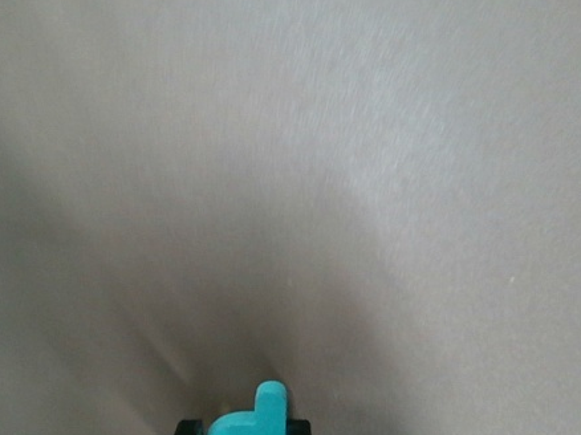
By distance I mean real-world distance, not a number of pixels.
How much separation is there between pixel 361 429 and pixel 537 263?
7.5 centimetres

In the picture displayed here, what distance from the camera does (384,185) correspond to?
157 mm

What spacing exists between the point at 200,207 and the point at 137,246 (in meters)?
0.023

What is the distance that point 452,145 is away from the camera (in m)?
0.157

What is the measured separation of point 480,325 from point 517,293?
0.015m

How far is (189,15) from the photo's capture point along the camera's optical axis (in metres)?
0.156

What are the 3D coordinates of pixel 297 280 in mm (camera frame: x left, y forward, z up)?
(-2, 158, -20)

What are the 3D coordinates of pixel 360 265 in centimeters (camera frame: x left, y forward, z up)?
(-2.1, 15.8, -1.5)

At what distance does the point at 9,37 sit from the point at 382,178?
121 mm

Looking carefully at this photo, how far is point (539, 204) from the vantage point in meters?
0.157

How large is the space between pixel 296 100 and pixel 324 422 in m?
0.101

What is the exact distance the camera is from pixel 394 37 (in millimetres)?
156

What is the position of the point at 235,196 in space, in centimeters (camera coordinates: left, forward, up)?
(1.7, 15.8, 0.6)

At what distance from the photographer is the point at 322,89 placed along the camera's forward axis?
0.156 metres

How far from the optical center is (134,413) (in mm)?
160

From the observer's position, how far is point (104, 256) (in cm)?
15.9

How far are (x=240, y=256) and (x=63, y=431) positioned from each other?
83 mm

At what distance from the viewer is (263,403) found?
14.4 centimetres
